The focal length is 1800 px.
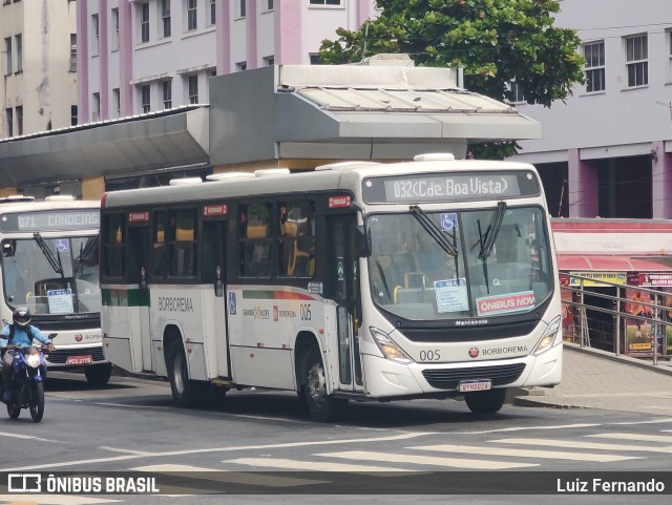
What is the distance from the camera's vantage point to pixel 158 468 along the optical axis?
15758mm

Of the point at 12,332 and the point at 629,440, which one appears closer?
the point at 629,440

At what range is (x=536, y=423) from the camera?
19.4m

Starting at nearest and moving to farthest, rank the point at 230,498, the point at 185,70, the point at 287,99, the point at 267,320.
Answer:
1. the point at 230,498
2. the point at 267,320
3. the point at 287,99
4. the point at 185,70

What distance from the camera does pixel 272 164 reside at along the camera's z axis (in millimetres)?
28469

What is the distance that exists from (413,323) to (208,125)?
12.6m

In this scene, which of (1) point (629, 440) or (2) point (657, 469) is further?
(1) point (629, 440)

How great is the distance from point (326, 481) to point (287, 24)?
40334 millimetres

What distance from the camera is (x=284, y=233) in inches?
837

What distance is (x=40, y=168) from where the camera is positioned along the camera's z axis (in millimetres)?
39219

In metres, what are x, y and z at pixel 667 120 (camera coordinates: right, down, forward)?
(9.17, -3.66, 49.72)

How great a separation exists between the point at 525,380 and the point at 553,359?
1.50 feet

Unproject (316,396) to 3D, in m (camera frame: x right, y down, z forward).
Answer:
(-0.22, 1.65, 20.56)

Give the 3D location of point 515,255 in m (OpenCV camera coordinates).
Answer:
(1.97, 0.03, 19.73)

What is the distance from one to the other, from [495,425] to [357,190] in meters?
2.95

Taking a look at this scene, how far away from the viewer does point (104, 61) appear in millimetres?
67312

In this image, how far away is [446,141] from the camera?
27.7 metres

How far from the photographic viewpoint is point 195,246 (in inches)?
933

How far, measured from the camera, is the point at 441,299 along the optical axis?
19.3 m

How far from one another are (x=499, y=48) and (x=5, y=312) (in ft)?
47.4

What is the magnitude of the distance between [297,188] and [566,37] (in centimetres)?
1968

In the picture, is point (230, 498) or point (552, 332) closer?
point (230, 498)

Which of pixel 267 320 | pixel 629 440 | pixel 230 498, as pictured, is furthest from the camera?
pixel 267 320
